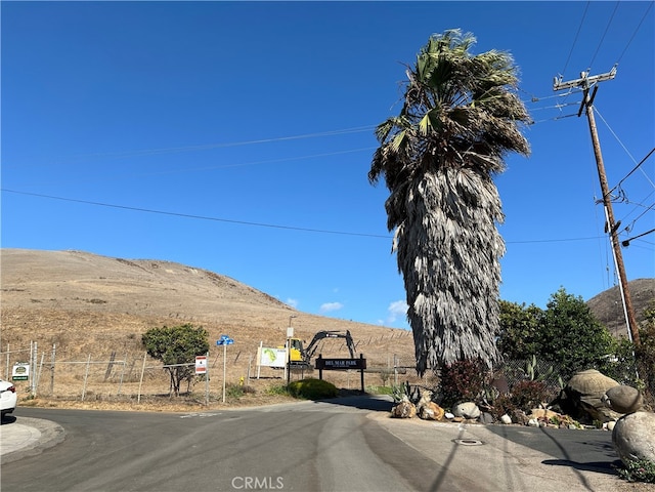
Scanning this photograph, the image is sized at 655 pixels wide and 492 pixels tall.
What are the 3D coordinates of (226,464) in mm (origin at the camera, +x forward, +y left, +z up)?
(8625, 1880, -4074)

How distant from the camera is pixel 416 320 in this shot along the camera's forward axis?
58.0ft

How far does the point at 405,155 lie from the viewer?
18.4 meters

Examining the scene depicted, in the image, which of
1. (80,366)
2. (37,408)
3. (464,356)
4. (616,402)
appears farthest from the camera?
(80,366)

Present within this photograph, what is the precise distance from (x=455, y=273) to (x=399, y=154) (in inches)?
205

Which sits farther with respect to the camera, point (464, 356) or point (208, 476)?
point (464, 356)

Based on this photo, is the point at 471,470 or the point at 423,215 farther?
the point at 423,215

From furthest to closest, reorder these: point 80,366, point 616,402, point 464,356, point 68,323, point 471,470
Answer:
point 68,323 → point 80,366 → point 464,356 → point 616,402 → point 471,470

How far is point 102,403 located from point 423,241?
1586 centimetres

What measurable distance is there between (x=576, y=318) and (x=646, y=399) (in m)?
3.80

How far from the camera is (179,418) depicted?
16234mm

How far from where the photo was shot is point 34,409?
19.3 m

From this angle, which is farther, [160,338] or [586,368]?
[160,338]

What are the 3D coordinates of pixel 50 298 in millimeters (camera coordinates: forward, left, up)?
(62438, 37369, -7115)

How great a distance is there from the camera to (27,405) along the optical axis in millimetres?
21141

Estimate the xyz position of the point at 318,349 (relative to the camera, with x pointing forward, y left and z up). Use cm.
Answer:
(5381, 101, -1197)

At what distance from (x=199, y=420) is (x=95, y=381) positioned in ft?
73.8

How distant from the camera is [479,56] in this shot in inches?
705

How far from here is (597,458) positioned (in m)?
9.14

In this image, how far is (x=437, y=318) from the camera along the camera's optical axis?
17.0 meters

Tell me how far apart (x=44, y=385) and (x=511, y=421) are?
29.4 meters

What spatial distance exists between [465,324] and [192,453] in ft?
35.0

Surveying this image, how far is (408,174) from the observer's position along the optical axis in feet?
62.8
